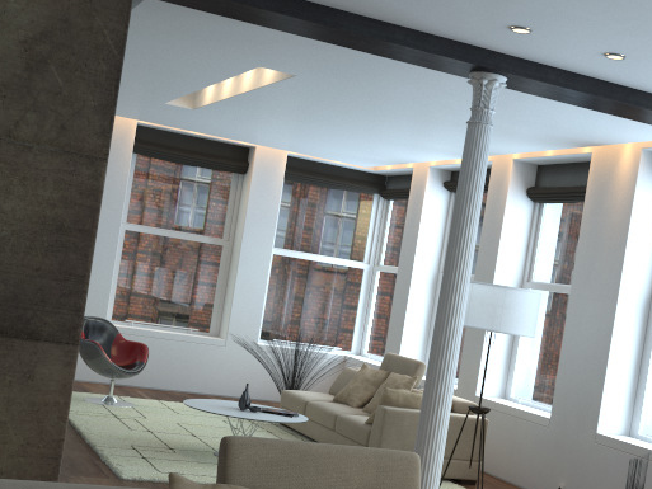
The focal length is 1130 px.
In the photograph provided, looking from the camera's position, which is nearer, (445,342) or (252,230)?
(445,342)

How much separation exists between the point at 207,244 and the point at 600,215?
18.6 ft

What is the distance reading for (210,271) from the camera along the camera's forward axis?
13692 mm

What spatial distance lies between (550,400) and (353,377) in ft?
6.56

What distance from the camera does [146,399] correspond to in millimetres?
11975

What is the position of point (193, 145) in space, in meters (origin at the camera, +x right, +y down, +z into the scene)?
(-1.55, -1.16, 13.50)

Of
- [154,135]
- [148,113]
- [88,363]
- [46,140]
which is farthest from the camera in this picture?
[154,135]

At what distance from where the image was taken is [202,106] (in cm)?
1080

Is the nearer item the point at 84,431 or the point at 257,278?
the point at 84,431

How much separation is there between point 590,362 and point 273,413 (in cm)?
264

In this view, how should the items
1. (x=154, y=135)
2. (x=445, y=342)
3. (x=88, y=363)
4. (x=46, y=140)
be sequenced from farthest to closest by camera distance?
(x=154, y=135)
(x=88, y=363)
(x=445, y=342)
(x=46, y=140)

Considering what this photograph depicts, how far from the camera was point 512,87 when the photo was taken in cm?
688

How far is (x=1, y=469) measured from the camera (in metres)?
5.97

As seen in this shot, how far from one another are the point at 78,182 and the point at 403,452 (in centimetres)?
267

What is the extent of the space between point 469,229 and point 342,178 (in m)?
7.64

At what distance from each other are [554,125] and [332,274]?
238 inches

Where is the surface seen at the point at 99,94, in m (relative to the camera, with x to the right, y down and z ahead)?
(-1.19, -0.79, 6.11)

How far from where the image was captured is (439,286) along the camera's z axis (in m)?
12.6

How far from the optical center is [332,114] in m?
9.97

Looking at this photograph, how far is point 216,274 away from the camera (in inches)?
540

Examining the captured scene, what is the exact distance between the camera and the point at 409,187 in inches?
539

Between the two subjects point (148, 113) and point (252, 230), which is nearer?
point (148, 113)

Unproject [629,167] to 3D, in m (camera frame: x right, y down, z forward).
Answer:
(2.48, -0.63, 9.11)
